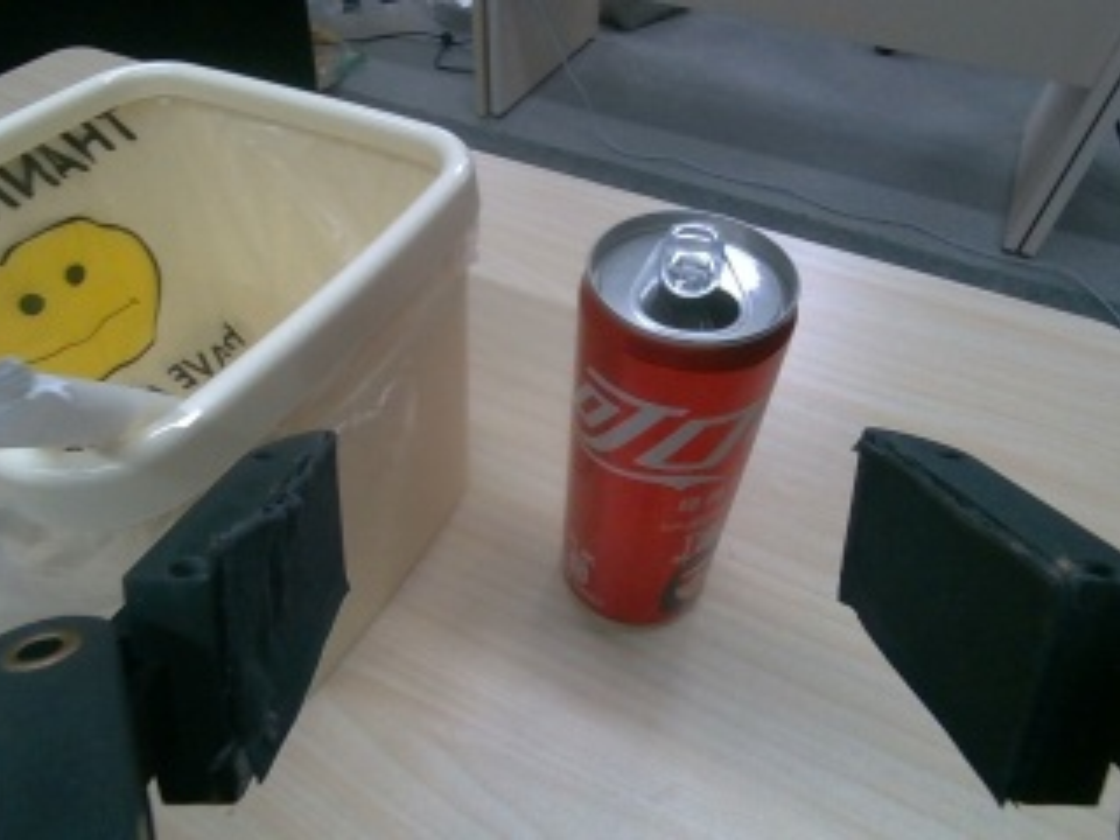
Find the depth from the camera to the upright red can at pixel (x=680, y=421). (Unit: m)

roughly 0.197 metres

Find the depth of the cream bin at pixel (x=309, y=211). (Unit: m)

roughly 0.286 metres

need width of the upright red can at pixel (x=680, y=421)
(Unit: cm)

roughly 5.2 centimetres

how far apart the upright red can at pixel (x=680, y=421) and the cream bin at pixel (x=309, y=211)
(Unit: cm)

roughly 17.0 centimetres

